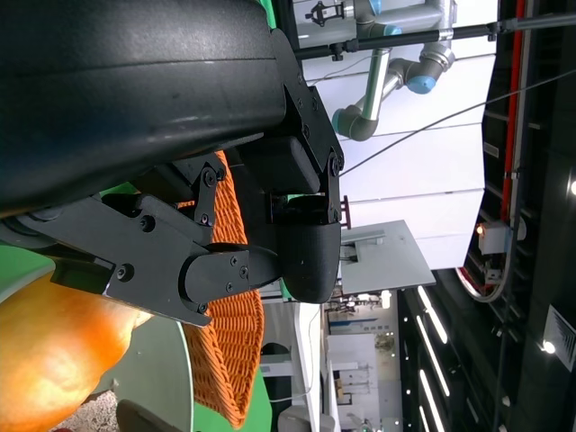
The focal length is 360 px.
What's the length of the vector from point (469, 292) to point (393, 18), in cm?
507.1 cm.

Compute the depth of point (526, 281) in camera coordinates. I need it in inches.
180.9 in.

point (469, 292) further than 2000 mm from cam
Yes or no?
Yes.

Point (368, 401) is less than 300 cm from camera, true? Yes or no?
No.

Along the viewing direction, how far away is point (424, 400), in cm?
574.2 cm.

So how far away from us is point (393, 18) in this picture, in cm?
139.7 cm.

